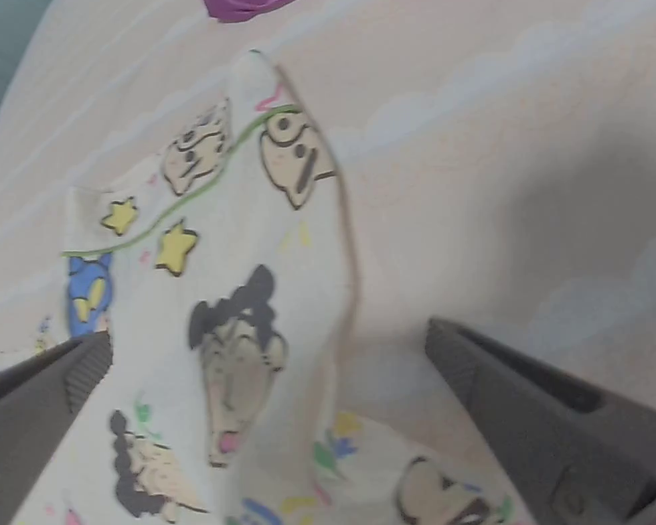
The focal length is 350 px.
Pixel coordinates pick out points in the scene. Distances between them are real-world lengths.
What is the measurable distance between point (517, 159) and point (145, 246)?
0.475ft

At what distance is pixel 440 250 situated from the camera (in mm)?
100

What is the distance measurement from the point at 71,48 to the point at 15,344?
390 millimetres

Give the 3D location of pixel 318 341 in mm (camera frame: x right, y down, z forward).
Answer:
(-2, 23, 106)

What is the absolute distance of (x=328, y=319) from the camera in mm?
107

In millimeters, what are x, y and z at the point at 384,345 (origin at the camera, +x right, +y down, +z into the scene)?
(16, 24, 101)

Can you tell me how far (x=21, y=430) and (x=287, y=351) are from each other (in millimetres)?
72

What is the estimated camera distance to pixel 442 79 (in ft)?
0.356

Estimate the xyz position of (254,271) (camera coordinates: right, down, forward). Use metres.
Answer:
(-0.025, 0.004, 0.118)

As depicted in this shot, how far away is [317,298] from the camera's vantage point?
10.9 centimetres

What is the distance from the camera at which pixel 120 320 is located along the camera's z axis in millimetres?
133

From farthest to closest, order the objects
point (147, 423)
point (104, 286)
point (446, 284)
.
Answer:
point (104, 286) → point (147, 423) → point (446, 284)

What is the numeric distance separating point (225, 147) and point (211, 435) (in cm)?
10.9

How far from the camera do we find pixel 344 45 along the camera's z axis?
129 mm

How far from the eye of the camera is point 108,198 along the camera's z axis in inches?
6.47

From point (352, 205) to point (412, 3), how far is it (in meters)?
0.091

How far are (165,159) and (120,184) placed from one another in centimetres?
3.8

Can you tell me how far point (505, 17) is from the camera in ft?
0.331

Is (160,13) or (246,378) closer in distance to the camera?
(246,378)

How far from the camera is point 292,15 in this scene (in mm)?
145

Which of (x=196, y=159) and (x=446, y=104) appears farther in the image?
(x=196, y=159)

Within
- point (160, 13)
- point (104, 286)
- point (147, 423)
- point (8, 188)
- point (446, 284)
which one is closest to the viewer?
point (446, 284)

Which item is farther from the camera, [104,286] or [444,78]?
[104,286]
